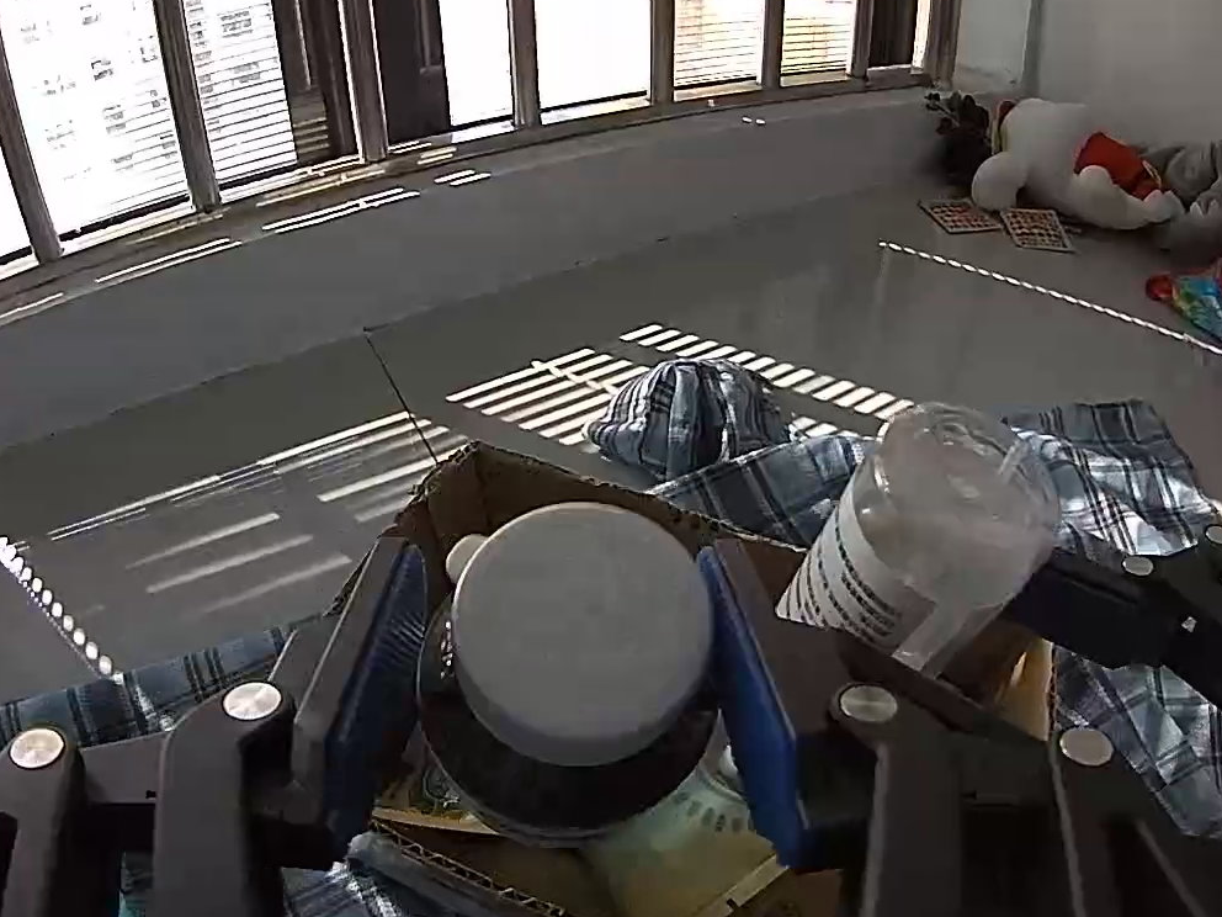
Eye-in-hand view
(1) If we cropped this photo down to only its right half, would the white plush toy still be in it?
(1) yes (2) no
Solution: 1
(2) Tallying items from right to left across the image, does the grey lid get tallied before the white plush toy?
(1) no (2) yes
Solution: 1
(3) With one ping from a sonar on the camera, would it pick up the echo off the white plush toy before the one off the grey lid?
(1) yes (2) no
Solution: 2
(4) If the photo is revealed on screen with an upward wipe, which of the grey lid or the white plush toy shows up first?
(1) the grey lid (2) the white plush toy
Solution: 1
